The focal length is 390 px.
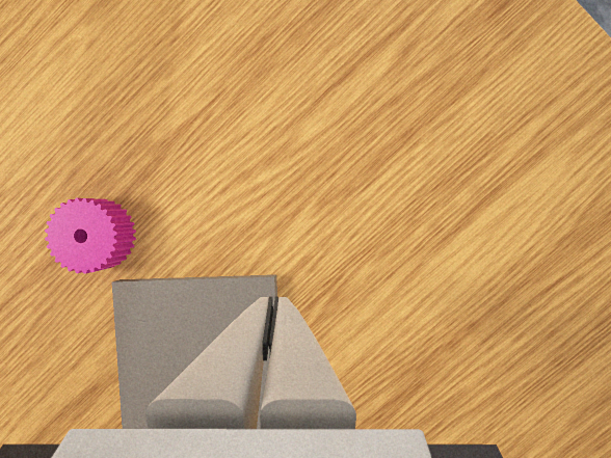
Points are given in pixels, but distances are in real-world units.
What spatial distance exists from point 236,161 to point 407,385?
14.6 centimetres

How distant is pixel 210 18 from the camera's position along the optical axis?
0.659 feet

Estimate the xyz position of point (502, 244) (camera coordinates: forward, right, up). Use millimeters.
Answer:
(193, 98, -8)

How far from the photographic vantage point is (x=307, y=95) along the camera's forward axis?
19.8 cm

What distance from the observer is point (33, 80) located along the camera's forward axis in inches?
8.31

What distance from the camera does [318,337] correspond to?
0.668 ft

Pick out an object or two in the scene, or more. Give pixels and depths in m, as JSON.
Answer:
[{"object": "gear", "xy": [101, 231], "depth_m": 0.193}, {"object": "tile", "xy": [174, 330], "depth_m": 0.203}]

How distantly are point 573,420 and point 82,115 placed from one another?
296mm

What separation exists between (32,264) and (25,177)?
0.05m

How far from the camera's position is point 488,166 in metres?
0.19

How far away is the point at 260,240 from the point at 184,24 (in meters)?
0.12

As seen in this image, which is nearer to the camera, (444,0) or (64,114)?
(444,0)

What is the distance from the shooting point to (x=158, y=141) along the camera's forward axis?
0.678 feet

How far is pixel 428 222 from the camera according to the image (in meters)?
0.20

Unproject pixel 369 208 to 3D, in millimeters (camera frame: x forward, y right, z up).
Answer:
(198, 32, 10)

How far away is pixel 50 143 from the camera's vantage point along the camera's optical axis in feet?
0.70
